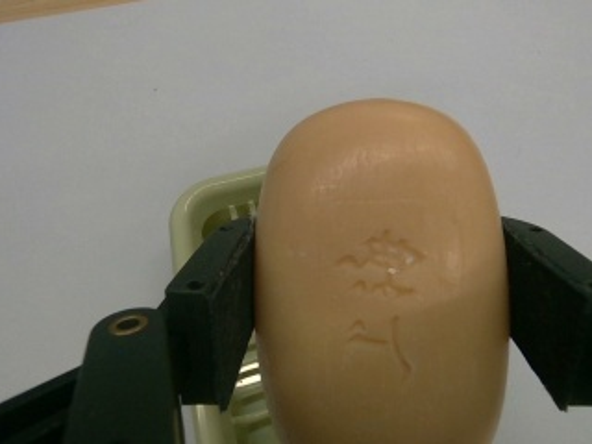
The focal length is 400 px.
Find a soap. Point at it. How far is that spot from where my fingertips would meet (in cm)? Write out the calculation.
Where the fingertips would meet: at (367, 248), depth: about 11.4 cm
Soap: at (380, 272), depth: about 7.5 cm
Forward = object depth - fingertip depth = 7.5 - 11.4 = -3.9 cm
Right of the fingertips: about -0.1 cm
Down from the fingertips: about 0.2 cm
Straight-line distance = sqrt(forward^2 + right^2 + down^2) = sqrt((-3.9)^2 + (-0.1)^2 + 0.2^2) = 3.9 cm
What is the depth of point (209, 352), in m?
0.068
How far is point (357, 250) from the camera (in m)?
0.076
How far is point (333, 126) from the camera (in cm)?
8.4
